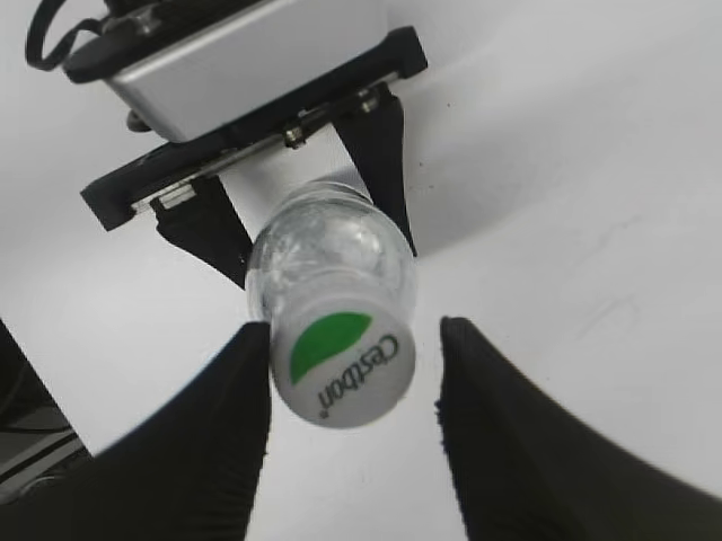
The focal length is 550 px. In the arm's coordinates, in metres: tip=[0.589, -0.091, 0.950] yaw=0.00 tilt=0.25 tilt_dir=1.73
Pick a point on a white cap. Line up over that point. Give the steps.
White cap: at (341, 367)
Going straight down, the gripper lands at: (358, 365)
Error right in the image ≈ -0.003 m
Error up in the image ≈ 0.002 m
Image right, in the arm's axes = (cos(yaw), sin(yaw)) = (cos(0.00), sin(0.00)) = (1.000, 0.000)
Image up, in the arm's axes = (-sin(yaw), cos(yaw)) = (0.000, 1.000)
Move = error right * image right + error up * image up = -0.003 * (1.000, 0.000) + 0.002 * (0.000, 1.000) = (-0.003, 0.002) m
Goal = tip + move = (0.589, -0.091) + (-0.003, 0.002) = (0.586, -0.089) m
Length of the move = sqrt((-0.003)^2 + 0.002^2) = 0.004 m
Lined up before moving (within 0.02 m)? 0.004 < 0.02, so yes
